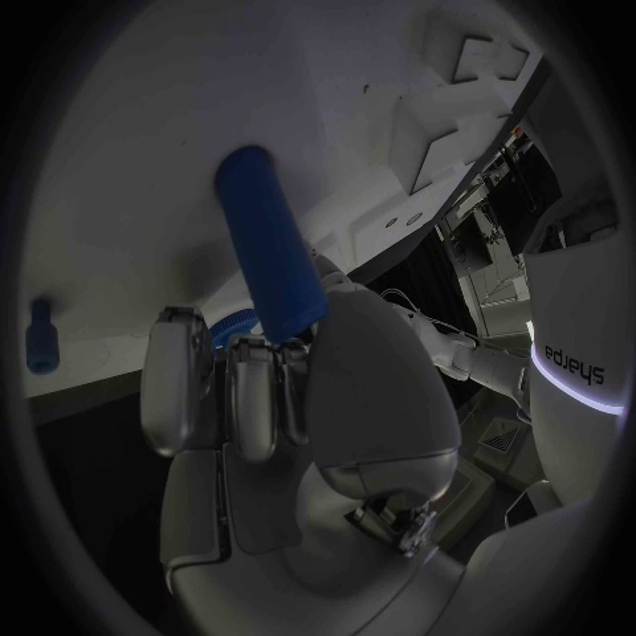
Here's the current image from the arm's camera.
**depth from camera for the spot at (374, 190)
Give it in mm. Just the number.**
106

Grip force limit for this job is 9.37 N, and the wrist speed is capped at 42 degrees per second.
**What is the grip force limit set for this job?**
The grip force limit is 9.37 N.

**What distance separates the blue peg seen at (272, 253) from the camera? Give it in mm. Just the number.**
34

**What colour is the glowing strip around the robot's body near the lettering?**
Pale violet-white

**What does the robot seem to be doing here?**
It seems to be handling one of the parts at the white table with its hand.

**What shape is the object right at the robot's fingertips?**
A long cylinder

